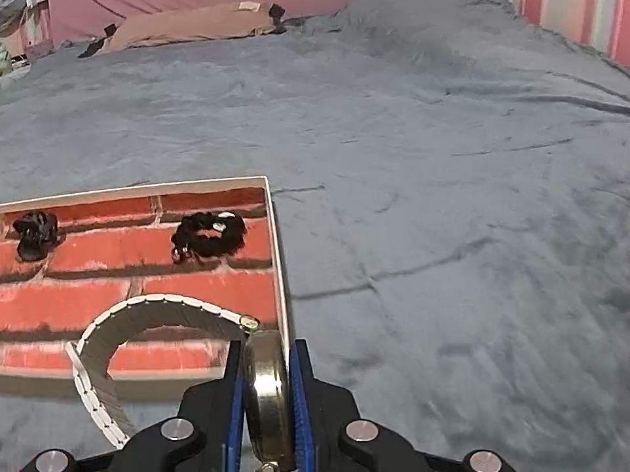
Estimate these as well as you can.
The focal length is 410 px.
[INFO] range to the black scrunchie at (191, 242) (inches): 14.3
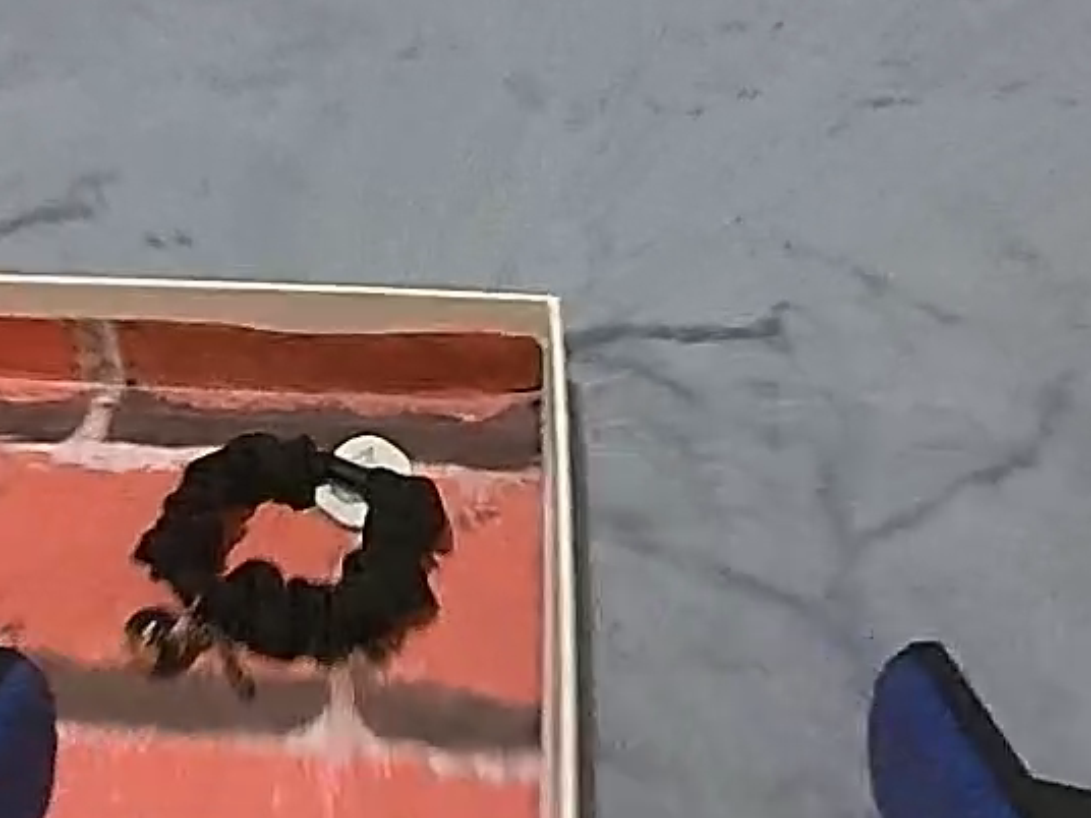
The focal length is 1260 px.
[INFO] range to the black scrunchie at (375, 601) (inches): 10.7
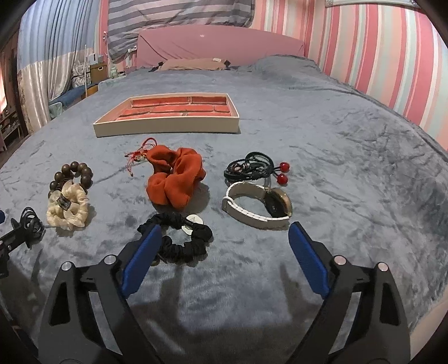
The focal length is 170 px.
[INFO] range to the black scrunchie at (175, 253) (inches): 5.4
